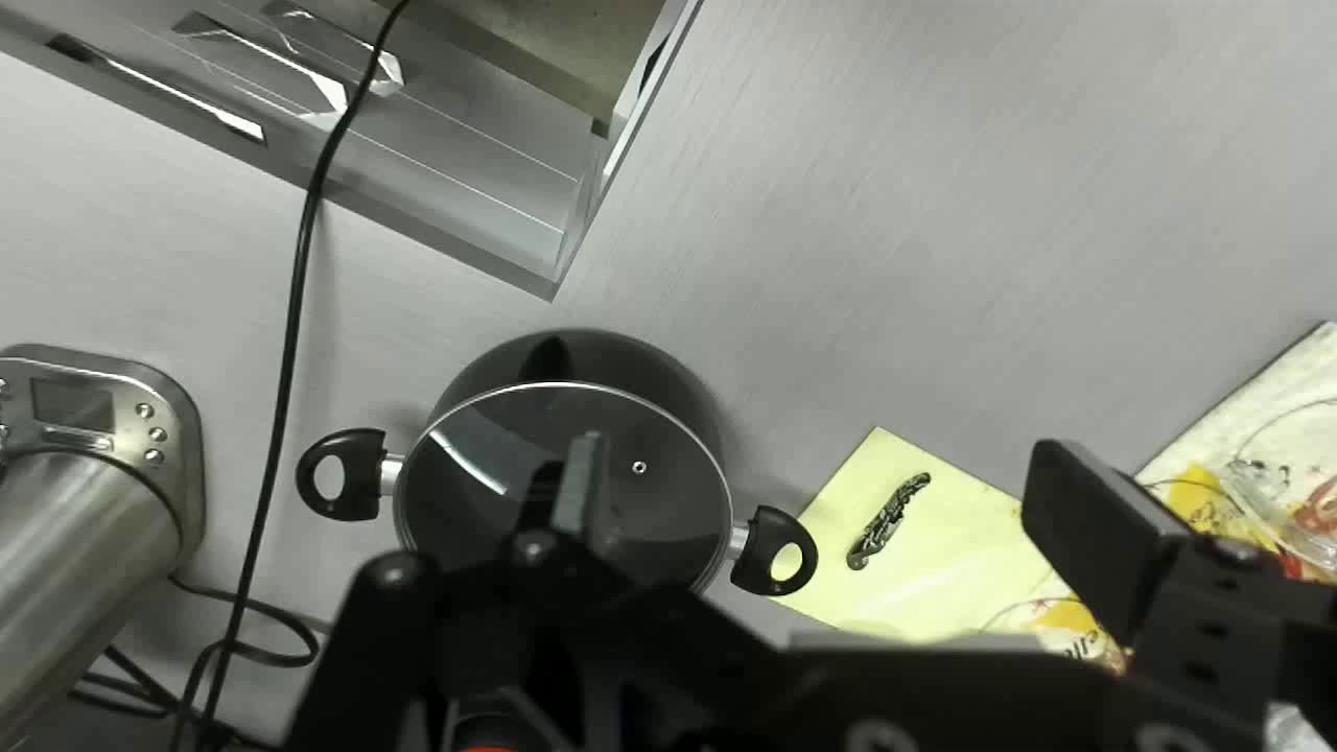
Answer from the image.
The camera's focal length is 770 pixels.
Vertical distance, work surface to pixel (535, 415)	11.4 cm
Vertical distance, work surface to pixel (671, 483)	11.7 cm
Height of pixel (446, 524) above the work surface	10.4 cm
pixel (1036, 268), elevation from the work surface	0.0 cm
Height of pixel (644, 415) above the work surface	11.5 cm
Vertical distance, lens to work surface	54.5 cm
